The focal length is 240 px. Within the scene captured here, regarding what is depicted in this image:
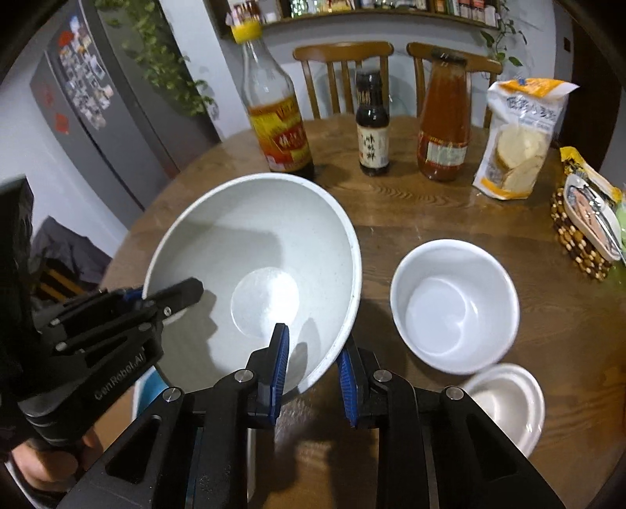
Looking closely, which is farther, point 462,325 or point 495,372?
point 462,325

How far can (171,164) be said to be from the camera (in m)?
0.973

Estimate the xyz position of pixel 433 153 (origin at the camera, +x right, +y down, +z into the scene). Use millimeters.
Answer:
(161, -149, 261)

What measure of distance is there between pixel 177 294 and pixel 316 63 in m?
1.204

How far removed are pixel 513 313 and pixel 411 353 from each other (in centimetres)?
9.8

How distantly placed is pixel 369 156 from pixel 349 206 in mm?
79

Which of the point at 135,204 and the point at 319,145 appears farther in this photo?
the point at 135,204

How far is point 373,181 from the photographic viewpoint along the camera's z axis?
1.051 feet

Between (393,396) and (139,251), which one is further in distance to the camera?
(139,251)

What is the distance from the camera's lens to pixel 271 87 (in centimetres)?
21.3

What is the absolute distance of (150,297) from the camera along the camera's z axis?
0.119 metres

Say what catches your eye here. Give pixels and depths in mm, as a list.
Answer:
- medium white bowl (454,305): 200 mm
- yellow-capped bottle (274,110): 231 mm
- red sauce jar (444,125): 224 mm
- large white bowl (254,251): 167 mm
- round wooden table (430,219): 265 mm
- dark sauce bottle (372,125): 256 mm

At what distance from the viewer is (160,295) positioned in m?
0.123

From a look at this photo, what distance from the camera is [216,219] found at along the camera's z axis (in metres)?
0.153

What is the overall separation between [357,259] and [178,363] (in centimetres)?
11.5

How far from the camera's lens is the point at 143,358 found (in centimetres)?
8.1

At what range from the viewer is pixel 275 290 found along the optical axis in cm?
16.7

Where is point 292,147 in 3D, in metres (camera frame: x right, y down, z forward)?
(-0.024, -0.152, 0.277)
